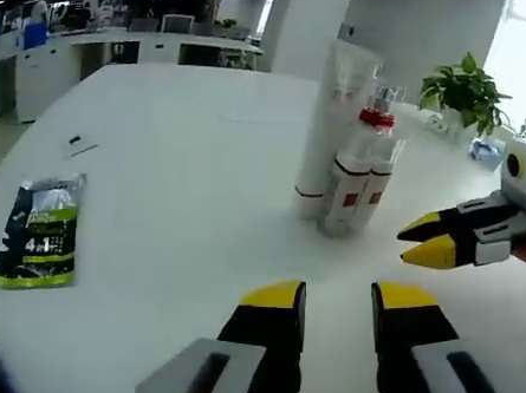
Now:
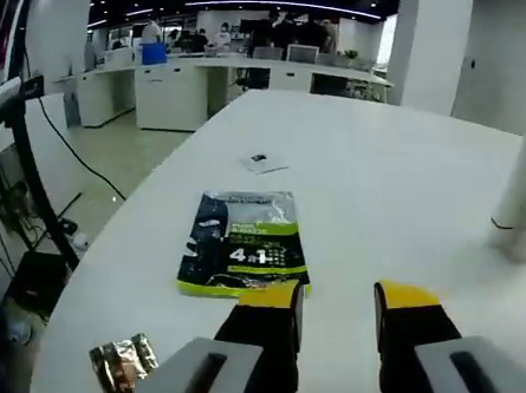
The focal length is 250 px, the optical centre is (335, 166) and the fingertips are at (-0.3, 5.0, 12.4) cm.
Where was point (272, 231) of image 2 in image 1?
[59, 217]
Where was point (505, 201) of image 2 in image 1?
[307, 164]
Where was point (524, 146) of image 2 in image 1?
[323, 91]
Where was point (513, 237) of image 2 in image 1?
[322, 206]
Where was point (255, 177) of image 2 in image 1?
[67, 161]
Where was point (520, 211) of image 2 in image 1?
[328, 175]
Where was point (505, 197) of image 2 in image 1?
[307, 159]
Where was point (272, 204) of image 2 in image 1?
[66, 189]
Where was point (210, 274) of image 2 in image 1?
[13, 267]
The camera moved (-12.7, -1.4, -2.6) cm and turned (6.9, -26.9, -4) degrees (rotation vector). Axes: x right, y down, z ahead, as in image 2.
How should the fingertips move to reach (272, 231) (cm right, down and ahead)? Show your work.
Match in image 1: (59, 217)
Lens distortion: too large to triangulate
Estimated depth ≈ 25.6 cm
Right of the camera ≈ -6.7 cm
Down from the camera ≈ 7.0 cm
From the fingertips = (right, down, depth) − fingertips = (-6.7, 7.0, 25.6) − (-0.3, 5.0, 12.4) = (-6.4, 2.0, 13.2) cm
Between the fingers? no
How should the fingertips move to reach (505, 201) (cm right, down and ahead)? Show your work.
Match in image 1: (307, 164)
Lens distortion: too large to triangulate
Estimated depth ≈ 25.5 cm
Right of the camera ≈ 21.1 cm
Down from the camera ≈ 4.3 cm
From the fingertips = (right, down, depth) − fingertips = (21.1, 4.3, 25.5) − (-0.3, 5.0, 12.4) = (21.4, -0.7, 13.1) cm
Between the fingers? no
